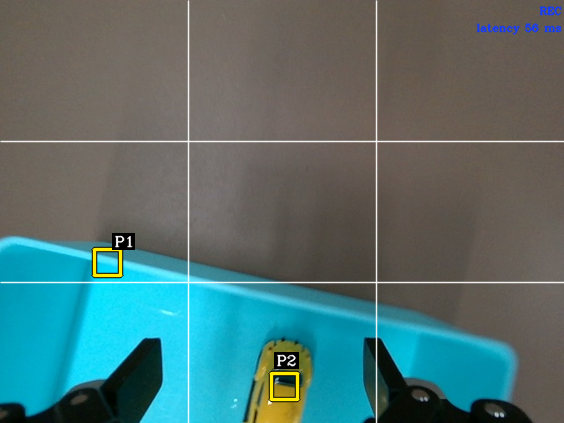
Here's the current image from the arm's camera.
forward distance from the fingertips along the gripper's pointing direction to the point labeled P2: 3.1 in
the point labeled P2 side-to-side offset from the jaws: right 0.4 in
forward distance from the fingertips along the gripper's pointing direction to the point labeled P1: 1.0 in
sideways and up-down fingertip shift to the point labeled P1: left 3.4 in / up 1.4 in
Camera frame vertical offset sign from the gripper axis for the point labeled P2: down
